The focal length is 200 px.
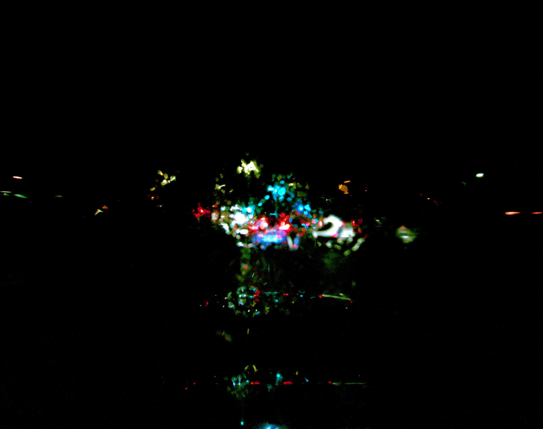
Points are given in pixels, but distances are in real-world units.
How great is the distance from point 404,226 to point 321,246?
341 centimetres

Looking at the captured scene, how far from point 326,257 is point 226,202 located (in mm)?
4762

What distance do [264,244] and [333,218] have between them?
3.33m

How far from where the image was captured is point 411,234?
828cm

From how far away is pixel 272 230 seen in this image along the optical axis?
26.4 ft

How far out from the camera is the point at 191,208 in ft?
21.6

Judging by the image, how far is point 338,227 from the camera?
8891mm

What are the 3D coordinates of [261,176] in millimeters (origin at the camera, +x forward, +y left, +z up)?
(74479, 5110, 13391)

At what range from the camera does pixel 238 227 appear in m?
22.5

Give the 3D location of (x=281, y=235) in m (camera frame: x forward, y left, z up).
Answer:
(8.07, -0.24, -0.87)

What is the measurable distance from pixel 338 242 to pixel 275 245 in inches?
114

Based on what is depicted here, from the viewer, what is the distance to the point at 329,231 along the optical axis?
8932 mm

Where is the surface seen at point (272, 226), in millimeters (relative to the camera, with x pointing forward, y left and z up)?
(8089, 109, -531)

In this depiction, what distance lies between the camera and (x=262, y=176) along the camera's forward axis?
245ft

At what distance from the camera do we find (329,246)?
8.89 metres

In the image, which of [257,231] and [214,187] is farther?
[257,231]

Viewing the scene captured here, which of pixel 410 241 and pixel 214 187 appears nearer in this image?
pixel 214 187

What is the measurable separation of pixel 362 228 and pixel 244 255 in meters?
5.24

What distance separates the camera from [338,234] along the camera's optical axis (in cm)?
889

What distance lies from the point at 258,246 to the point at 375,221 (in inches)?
203
